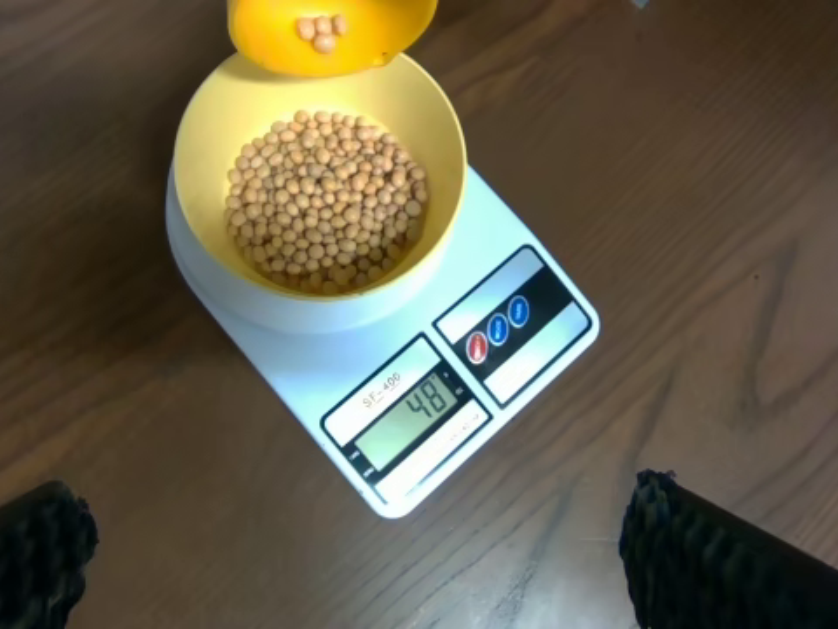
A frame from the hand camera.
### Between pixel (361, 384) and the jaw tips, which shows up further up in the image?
Pixel (361, 384).

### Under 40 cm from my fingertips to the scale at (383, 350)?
Yes.

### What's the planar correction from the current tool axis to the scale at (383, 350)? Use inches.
Right 0.4 in, down 2.6 in.

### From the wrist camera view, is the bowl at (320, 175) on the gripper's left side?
Yes.

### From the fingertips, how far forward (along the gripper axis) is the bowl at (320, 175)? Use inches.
7.8 in.

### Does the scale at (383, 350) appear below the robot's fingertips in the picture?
No.

